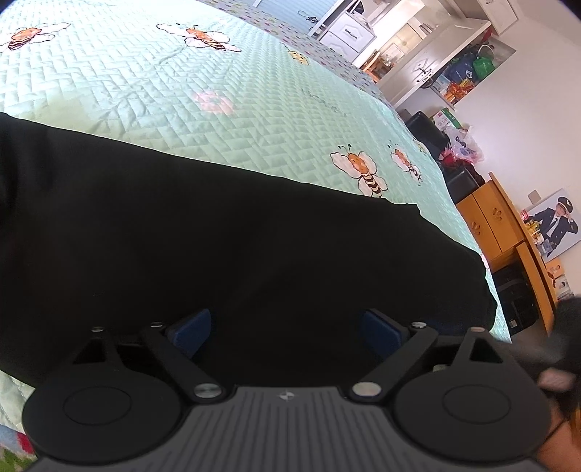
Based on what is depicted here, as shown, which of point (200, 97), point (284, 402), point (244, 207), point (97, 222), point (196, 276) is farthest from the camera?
point (200, 97)

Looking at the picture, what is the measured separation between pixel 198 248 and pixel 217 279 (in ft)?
0.07

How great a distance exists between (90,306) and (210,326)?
66 millimetres

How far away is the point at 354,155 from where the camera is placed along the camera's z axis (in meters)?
0.41

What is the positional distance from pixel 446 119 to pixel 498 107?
56.4 centimetres

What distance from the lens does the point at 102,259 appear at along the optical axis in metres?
0.12

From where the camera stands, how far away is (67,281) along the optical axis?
0.336 ft

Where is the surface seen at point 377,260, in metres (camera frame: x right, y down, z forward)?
(0.099, 0.014, 0.283)

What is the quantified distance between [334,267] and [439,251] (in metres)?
0.27

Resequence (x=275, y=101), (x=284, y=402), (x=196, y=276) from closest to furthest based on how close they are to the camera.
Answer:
1. (x=284, y=402)
2. (x=196, y=276)
3. (x=275, y=101)

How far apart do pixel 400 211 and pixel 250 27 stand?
684 mm

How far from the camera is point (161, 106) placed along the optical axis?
0.683 ft

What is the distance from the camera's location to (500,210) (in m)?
1.10

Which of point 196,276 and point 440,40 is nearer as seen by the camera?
point 196,276

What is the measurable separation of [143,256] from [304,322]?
0.12m

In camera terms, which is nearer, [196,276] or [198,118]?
[196,276]

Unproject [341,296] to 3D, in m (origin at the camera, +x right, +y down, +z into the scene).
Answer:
(0.047, 0.042, 0.225)

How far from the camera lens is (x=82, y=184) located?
0.399ft

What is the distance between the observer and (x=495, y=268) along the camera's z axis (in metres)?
1.15

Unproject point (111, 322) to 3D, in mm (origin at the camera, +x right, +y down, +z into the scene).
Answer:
(-88, 38, 111)

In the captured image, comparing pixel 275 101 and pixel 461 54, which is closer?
pixel 275 101

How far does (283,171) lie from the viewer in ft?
0.87

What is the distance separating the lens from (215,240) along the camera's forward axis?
6.82 inches
